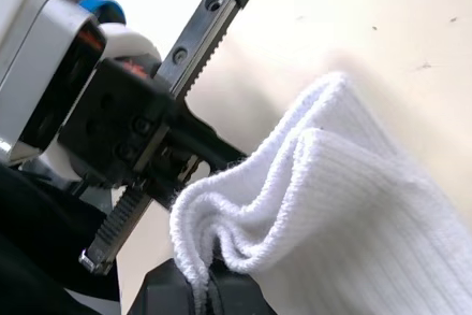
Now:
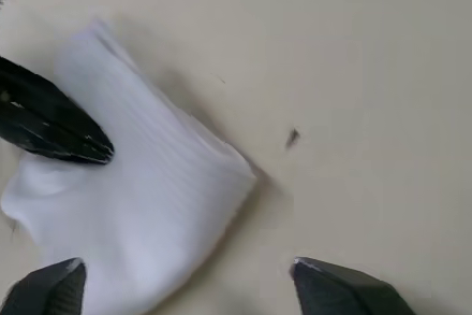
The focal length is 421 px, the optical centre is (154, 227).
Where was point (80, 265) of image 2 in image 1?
on the gripper
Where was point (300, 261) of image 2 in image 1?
on the gripper
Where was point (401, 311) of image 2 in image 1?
on the gripper
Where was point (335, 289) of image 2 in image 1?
on the gripper
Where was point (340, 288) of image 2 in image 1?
on the gripper
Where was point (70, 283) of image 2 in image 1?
on the gripper
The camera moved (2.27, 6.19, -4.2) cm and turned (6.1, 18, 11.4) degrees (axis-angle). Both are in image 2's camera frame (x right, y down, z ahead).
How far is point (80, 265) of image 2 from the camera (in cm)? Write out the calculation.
Same point in image 1: it moves with the camera, so can't triangulate
Estimated depth ~ 9.9 cm
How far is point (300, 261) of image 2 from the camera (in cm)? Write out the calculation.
Same point in image 1: it moves with the camera, so can't triangulate
Estimated depth ~ 10.1 cm
